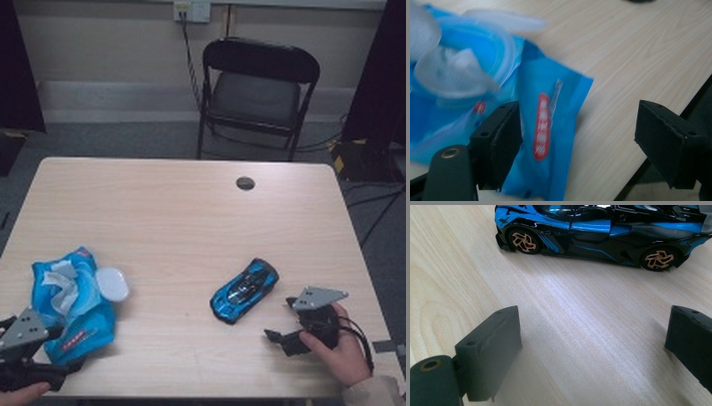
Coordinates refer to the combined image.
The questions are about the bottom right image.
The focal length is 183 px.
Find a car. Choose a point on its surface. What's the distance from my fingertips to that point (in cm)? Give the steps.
Where the fingertips would meet: pixel (591, 315), depth ~ 11.2 cm
Car: pixel (605, 230), depth ~ 10.7 cm
Ahead = object depth - fingertip depth = 10.7 - 11.2 = -0.5 cm
Right of the fingertips ~ 0.8 cm
Down from the fingertips ~ -5.0 cm
Straight-line distance = sqrt(ahead**2 + right**2 + down**2) = sqrt((-0.5)**2 + 0.8**2 + (-5.0)**2) = 5.1 cm
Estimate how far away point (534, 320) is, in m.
0.11
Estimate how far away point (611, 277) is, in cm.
12.3
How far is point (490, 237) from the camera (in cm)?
14.3
